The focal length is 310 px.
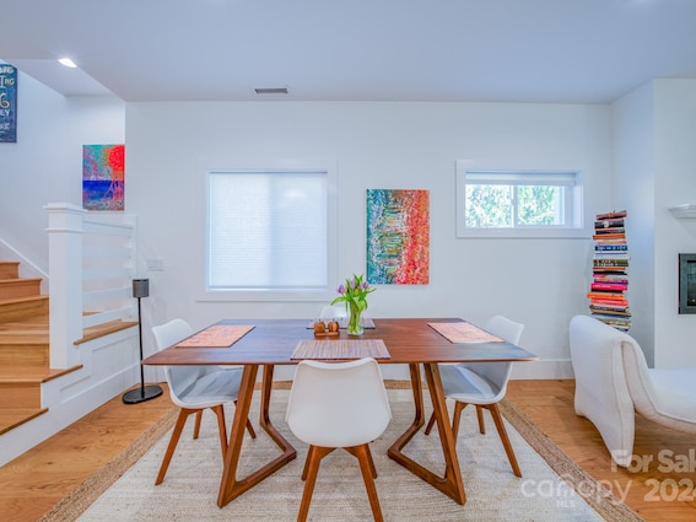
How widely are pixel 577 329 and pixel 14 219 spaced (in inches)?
223

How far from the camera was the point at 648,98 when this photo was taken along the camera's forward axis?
9.21 ft

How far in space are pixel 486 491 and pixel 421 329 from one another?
90 centimetres

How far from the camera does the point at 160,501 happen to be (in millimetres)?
1554

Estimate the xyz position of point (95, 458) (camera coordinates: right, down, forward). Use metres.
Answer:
(-1.56, 1.22, 1.89)

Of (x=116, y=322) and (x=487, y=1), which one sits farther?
(x=116, y=322)

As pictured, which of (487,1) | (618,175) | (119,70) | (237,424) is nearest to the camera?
(237,424)

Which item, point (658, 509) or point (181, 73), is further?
point (181, 73)

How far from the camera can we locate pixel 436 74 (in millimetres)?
2659

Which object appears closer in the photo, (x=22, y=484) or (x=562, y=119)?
(x=22, y=484)

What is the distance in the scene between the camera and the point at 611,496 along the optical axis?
1.61 meters

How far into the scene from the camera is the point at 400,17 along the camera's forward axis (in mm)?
2012

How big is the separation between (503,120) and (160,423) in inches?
161

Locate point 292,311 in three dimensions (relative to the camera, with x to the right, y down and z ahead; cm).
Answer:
(-56, 51, 313)

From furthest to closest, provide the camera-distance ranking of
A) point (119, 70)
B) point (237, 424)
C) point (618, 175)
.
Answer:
point (618, 175)
point (119, 70)
point (237, 424)

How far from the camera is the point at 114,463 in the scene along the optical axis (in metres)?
1.83

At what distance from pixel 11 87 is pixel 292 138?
336cm

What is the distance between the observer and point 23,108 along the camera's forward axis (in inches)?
137

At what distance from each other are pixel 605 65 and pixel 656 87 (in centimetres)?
66

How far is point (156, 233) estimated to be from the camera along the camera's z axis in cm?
311

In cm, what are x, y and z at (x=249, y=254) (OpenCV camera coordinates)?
(-102, -6, 319)

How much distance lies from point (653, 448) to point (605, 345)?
0.84 meters

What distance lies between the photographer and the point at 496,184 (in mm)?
3248
